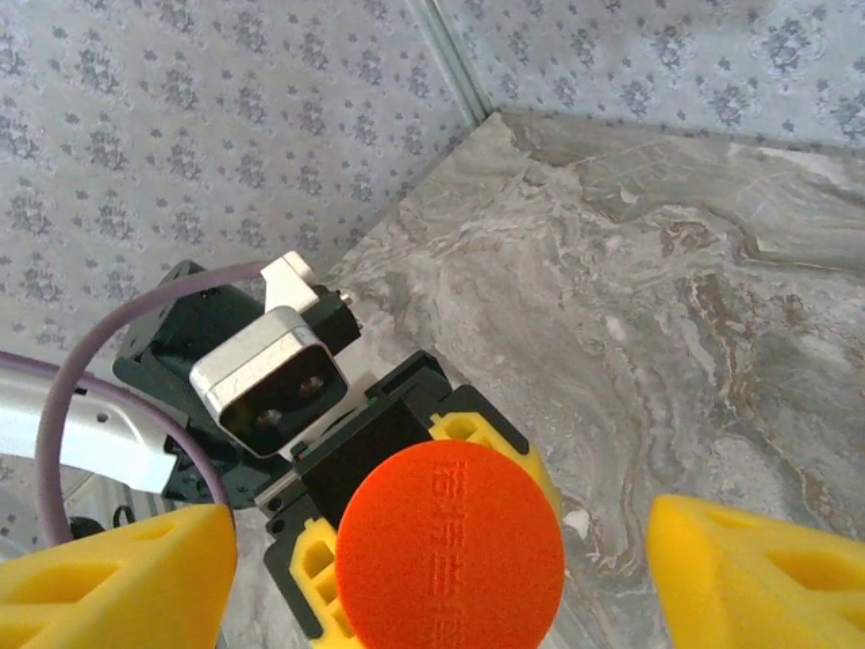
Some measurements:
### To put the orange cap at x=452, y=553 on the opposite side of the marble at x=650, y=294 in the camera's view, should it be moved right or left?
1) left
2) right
2) right

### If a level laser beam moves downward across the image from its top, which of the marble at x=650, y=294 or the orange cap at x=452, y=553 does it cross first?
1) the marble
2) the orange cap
1) the marble

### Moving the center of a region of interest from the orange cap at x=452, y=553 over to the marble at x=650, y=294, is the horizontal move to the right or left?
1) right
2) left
1) right

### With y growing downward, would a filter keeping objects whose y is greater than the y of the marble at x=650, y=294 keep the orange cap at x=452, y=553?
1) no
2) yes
2) yes

